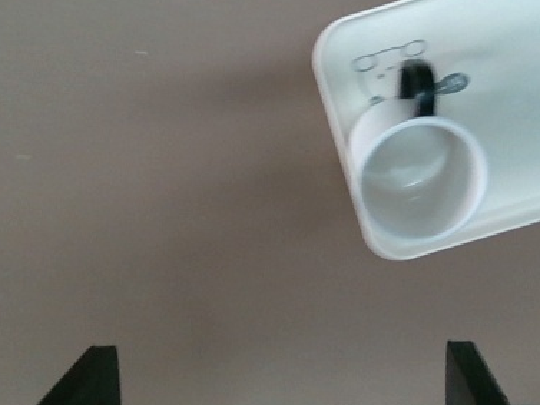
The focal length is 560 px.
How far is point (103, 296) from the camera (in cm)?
49.3
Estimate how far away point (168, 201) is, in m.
0.47
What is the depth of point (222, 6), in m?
0.42
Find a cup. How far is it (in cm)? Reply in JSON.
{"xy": [420, 168], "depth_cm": 47.4}
